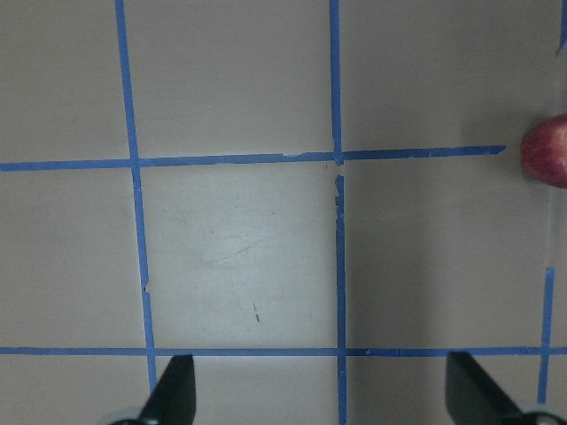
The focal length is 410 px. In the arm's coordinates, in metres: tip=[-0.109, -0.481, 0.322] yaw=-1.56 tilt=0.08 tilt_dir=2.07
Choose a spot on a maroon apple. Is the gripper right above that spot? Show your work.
Maroon apple: pixel (544, 146)
Spot straight below the gripper: (316, 223)
Offset right in the image: about 0.231 m
Offset up in the image: about 0.085 m
Image right, in the arm's axes = (cos(yaw), sin(yaw)) = (cos(-1.56), sin(-1.56)) = (0.011, -1.000)
Image up, in the arm's axes = (-sin(yaw), cos(yaw)) = (1.000, 0.011)
Move = offset right * image right + offset up * image up = 0.231 * (0.011, -1.000) + 0.085 * (1.000, 0.011) = (0.088, -0.230) m
Goal = tip + move = (-0.109, -0.481) + (0.088, -0.230) = (-0.021, -0.711) m
Distance to move = sqrt(0.088^2 + (-0.230)^2) = 0.246 m
Lined up (within 0.02 m)? 0.246 >= 0.02, so no
